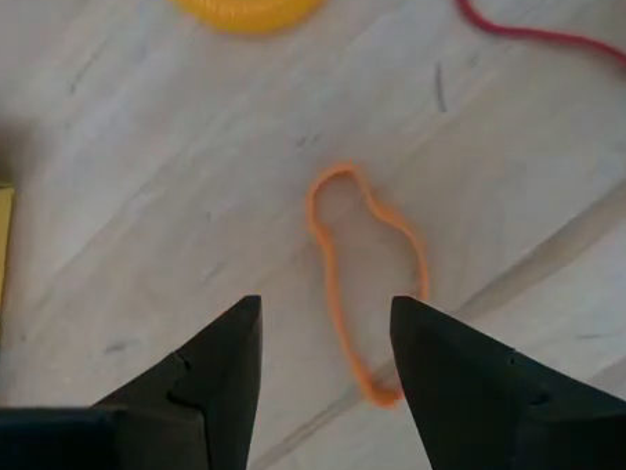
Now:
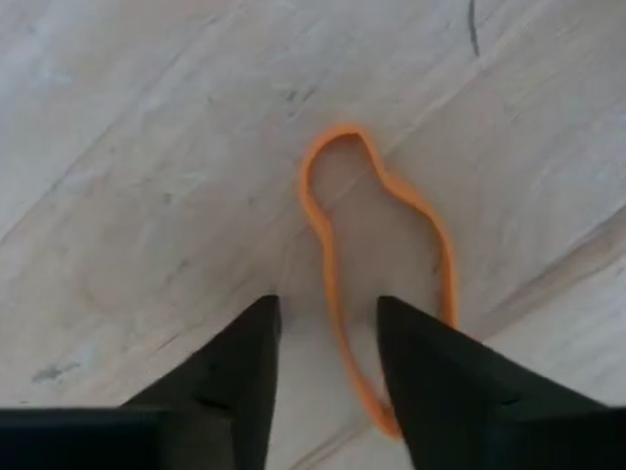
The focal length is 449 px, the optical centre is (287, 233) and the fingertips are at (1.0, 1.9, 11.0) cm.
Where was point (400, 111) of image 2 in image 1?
[384, 152]
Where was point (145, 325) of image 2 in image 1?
[189, 313]
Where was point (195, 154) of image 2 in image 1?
[229, 184]
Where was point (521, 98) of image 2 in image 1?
[478, 143]
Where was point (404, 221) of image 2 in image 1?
[387, 237]
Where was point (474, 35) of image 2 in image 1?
[441, 96]
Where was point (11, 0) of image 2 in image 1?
[100, 75]
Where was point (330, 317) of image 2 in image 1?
[330, 311]
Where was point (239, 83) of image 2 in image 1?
[263, 132]
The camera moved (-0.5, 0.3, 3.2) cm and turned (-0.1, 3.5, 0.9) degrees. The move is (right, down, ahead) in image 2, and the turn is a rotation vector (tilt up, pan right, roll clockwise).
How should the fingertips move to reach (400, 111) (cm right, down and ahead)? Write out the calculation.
In image 1: (384, 152)
Lens distortion: small
Corrected for the turn = (384, 152) rotated by (0.1, -3.5, -0.9) degrees = (354, 151)
Parallax in x = 354 − 400 = -46 px
Pixels from centre = 354 − 287 = 67 px
Depth = (focal length × move right − pixels from centre × move ahead) / parallax = (449 × (-0.5) − 67 × 3.2) / (-46) = (-224.5 − 214.4) / (-46) = -438.9 / (-46) = 9.5 cm
Right of the camera = (x − centre x) × depth / focal length = (400 − 287) × 9.5 / 449 = 2.4 cm
Down from the camera = (y − centre y) × depth / focal length = (111 − 233) × 9.5 / 449 = -2.6 cm
Offset = (right, down, depth) − fingertips = (2.4, -2.6, 9.5) − (1.0, 1.9, 11.0) = (1.4, -4.5, -1.5) cm
Would closing now pinch that exact spot? no
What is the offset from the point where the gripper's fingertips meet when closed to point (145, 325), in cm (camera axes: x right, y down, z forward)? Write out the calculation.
In image 1: (189, 313)
Lens distortion: small
Corrected for the turn = (189, 313) rotated by (0.1, -3.5, -0.9) degrees = (161, 315)
Parallax in x = 161 − 145 = 16 px
Pixels from centre = 161 − 287 = -126 px
Depth = (focal length × move right − pixels from centre × move ahead) / parallax = (449 × (-0.5) − (-126) × 3.2) / 16 = (-224.5 − (-403.2)) / 16 = 178.7 / 16 = 11.2 cm
Right of the camera = (x − centre x) × depth / focal length = (145 − 287) × 11.2 / 449 = -3.5 cm
Down from the camera = (y − centre y) × depth / focal length = (325 − 233) × 11.2 / 449 = 2.3 cm
Offset = (right, down, depth) − fingertips = (-3.5, 2.3, 11.2) − (1.0, 1.9, 11.0) = (-4.5, 0.4, 0.2) cm
Would closing now pinch that exact spot? maybe
